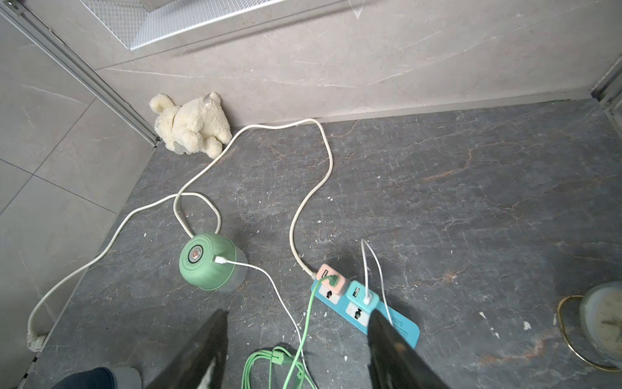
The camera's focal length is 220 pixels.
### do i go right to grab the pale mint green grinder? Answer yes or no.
No.

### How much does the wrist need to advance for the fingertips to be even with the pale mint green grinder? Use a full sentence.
In the gripper's forward direction, the gap from the tips to the pale mint green grinder measures 0.190 m.

